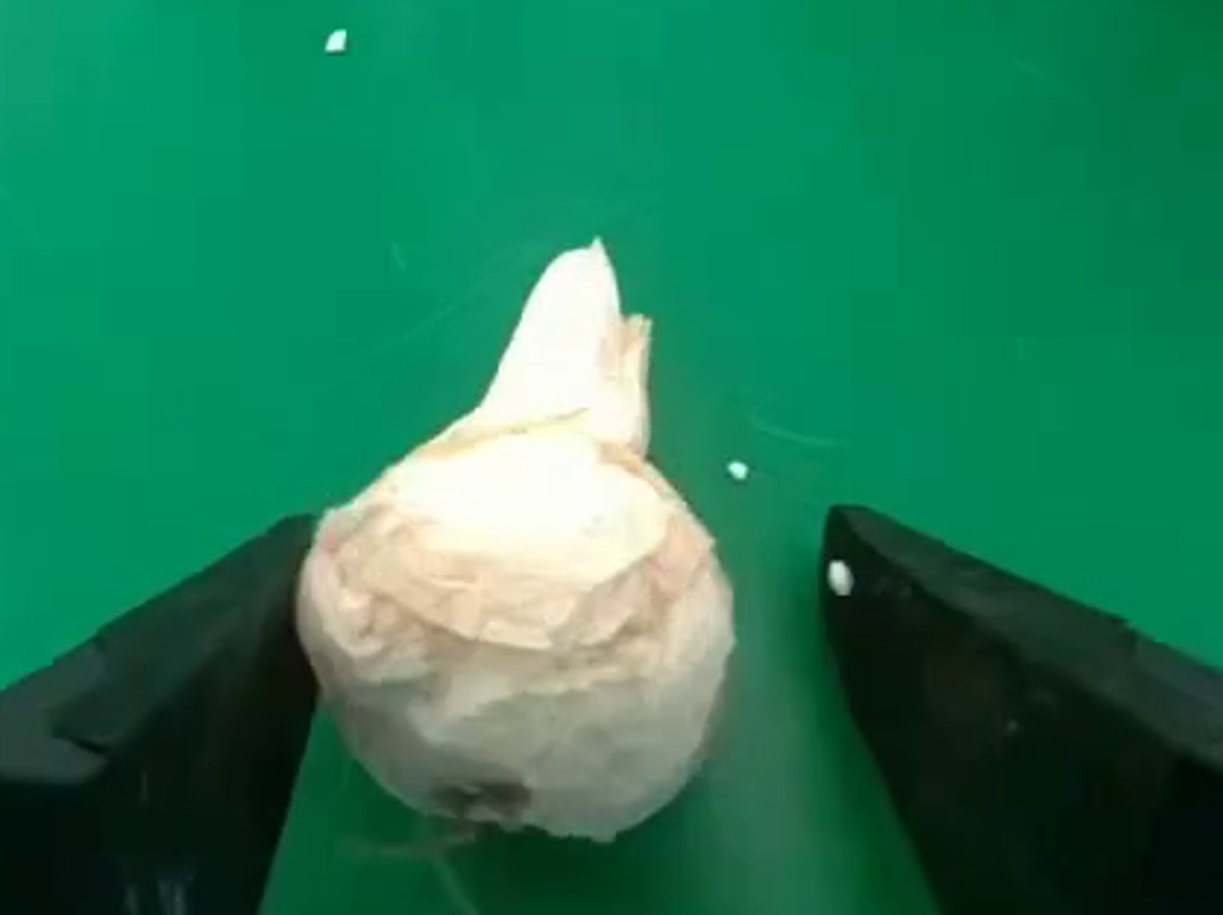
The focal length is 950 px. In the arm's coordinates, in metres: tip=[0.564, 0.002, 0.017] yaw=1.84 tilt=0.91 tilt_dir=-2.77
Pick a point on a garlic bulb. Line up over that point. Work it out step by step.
Garlic bulb: pixel (517, 631)
Going straight down, the gripper lands at: (566, 556)
Offset right in the image ≈ -0.004 m
Offset up in the image ≈ -0.014 m
Image right, in the arm's axes = (cos(yaw), sin(yaw)) = (cos(1.84), sin(1.84)) = (-0.266, 0.964)
Image up, in the arm's axes = (-sin(yaw), cos(yaw)) = (-0.964, -0.266)
Move = offset right × image right + offset up × image up = -0.004 × (-0.266, 0.964) + (-0.014) × (-0.964, -0.266) = (0.015, 0.000) m
New position = tip + move = (0.564, 0.002) + (0.015, 0.000) = (0.579, 0.002) m
Length of the move = √(0.015² + 0.000²) = 0.015 m
Lined up before the move (within 0.02 m)? 0.015 < 0.02, so yes
